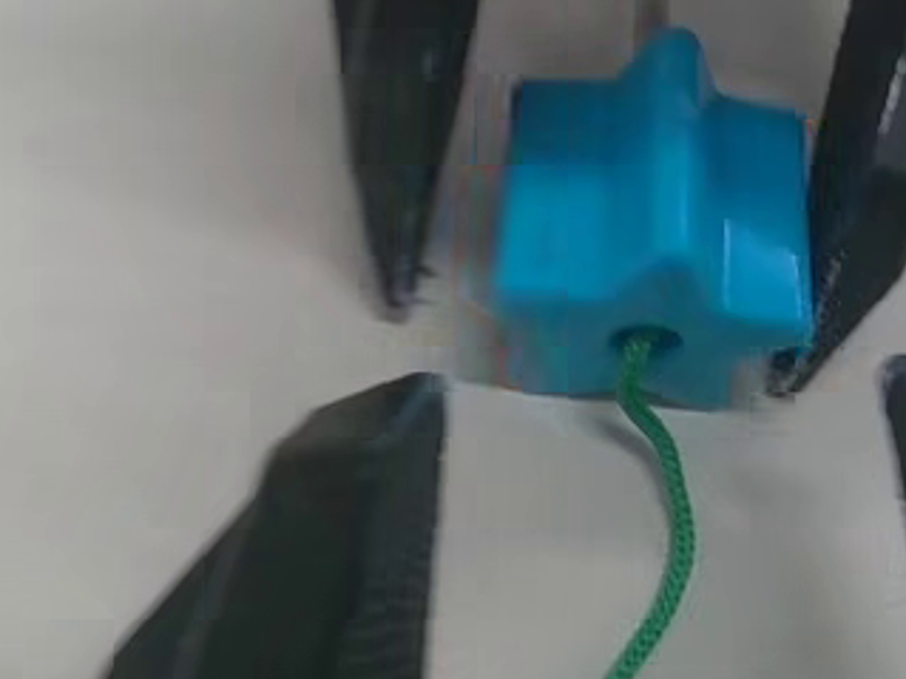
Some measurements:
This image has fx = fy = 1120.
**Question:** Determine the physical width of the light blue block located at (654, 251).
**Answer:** 3.2 cm.

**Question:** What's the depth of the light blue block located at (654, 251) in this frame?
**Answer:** 10.7 cm.

